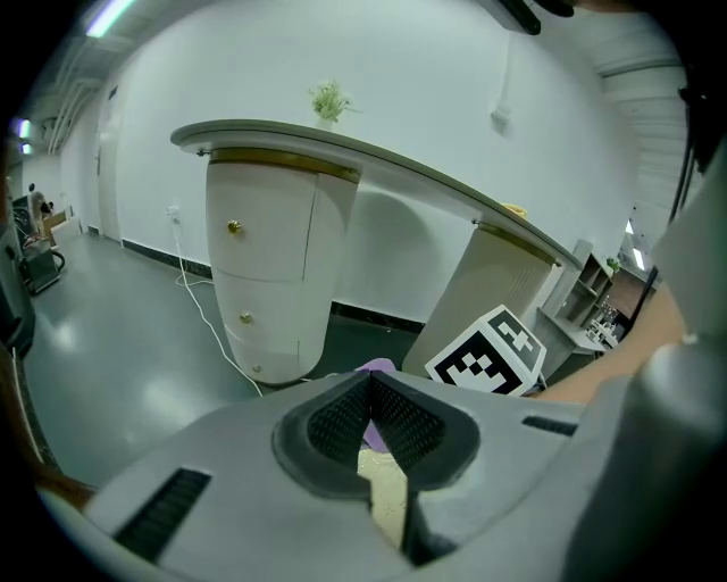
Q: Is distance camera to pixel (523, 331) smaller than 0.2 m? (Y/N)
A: Y
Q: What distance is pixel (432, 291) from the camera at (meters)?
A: 0.947 m
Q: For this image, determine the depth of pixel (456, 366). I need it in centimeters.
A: 12.2 cm
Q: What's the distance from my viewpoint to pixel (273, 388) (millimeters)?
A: 548 mm
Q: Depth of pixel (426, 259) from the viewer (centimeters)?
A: 86.3 cm
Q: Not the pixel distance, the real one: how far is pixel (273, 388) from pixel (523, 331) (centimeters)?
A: 73.8 cm
